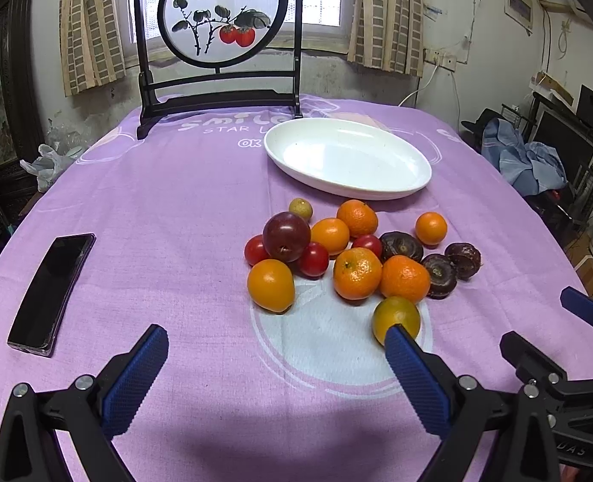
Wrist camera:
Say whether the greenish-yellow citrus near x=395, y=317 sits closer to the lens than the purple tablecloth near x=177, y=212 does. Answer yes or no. Yes.
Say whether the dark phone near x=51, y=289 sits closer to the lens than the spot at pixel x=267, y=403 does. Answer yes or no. No.
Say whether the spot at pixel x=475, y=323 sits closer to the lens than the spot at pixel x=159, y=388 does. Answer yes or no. No.
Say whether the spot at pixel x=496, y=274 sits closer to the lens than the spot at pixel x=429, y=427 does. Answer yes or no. No.
